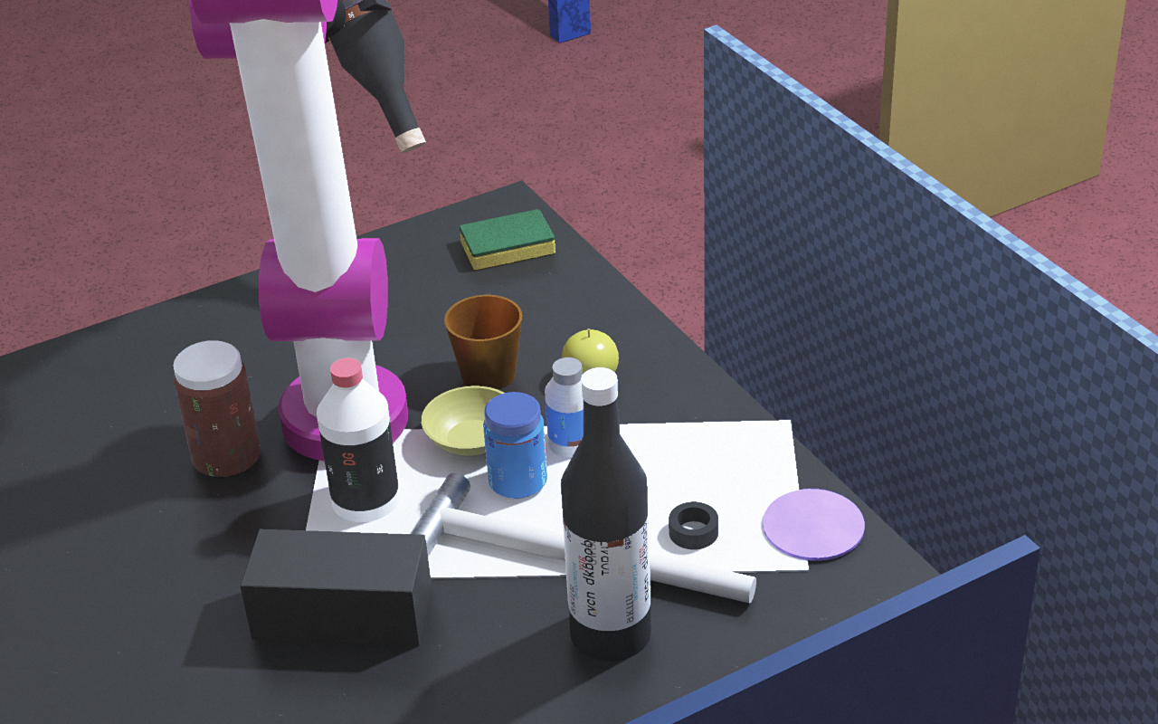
| sensor-to-sponge at (507,239) distance (metres) | 2.2 |
| point (410,418) depth (metres) | 2.0 |
| camera range to the cup at (485,339) (metres) | 2.0 |
| farther item, the bottle at (606,532) vs point (371,365) | point (371,365) |
| point (824,492) camera depth (metres) | 1.8 |
| which farther point (566,371) vs point (278,12) | point (566,371) |
